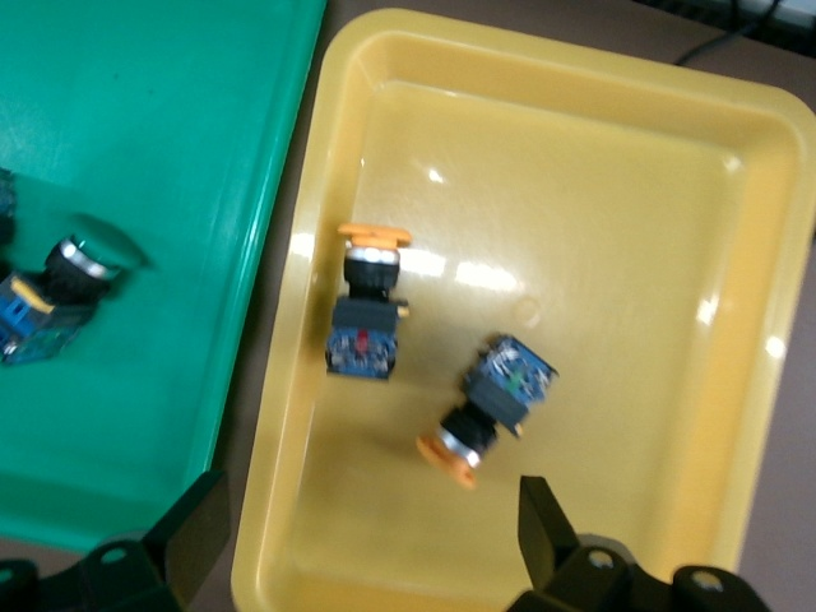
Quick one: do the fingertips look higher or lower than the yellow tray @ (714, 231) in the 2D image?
In the 2D image, the fingertips appear lower than the yellow tray @ (714, 231).
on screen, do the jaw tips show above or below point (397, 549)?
In the shot, the jaw tips are above point (397, 549).
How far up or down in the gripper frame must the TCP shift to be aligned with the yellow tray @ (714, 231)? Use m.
Go 0.090 m up.
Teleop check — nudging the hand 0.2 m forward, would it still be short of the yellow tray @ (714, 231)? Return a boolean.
False
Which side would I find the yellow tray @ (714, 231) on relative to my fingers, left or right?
Going by the photo, right.
